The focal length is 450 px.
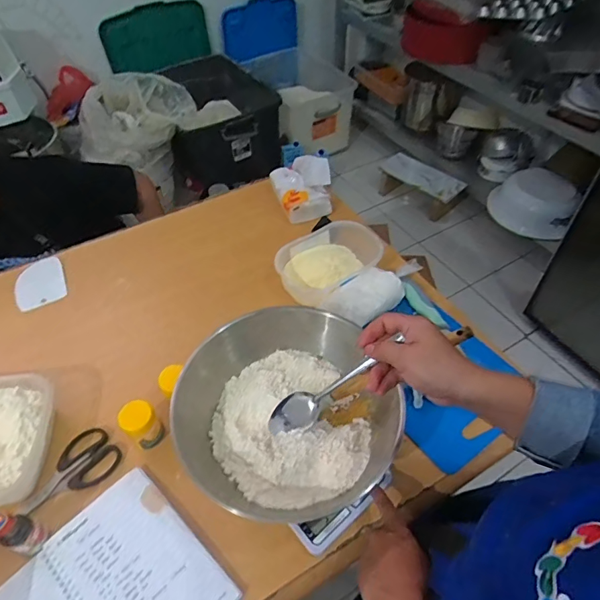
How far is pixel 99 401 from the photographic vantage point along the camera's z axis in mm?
671

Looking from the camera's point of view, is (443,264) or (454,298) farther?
(443,264)

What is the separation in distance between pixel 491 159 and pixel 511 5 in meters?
0.65

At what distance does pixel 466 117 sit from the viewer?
2.06m

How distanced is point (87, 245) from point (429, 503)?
0.75 metres

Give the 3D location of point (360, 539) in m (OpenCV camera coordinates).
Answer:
(0.074, 0.291, 0.546)

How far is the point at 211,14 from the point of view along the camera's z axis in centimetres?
207.7

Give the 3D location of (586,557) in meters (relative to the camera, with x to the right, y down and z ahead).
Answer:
(0.137, 0.123, 0.215)

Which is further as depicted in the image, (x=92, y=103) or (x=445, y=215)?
(x=445, y=215)

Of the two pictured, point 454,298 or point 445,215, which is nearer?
point 454,298

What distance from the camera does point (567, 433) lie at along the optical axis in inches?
15.03

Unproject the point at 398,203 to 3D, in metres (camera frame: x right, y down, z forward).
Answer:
(0.482, -0.472, 2.188)

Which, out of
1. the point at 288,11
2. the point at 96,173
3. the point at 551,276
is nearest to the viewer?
the point at 96,173

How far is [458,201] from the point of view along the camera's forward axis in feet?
6.75

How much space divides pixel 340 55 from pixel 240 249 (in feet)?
6.32

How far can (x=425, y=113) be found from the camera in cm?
211.2

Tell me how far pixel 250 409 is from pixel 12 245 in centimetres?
97.0

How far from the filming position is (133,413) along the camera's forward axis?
0.59m

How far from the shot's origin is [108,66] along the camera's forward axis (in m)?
2.04

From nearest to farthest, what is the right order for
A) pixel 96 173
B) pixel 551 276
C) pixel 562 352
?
pixel 96 173 → pixel 562 352 → pixel 551 276

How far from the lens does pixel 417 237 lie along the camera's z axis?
204.9cm

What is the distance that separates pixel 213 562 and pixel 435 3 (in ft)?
7.06

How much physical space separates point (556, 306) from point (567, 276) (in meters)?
0.12
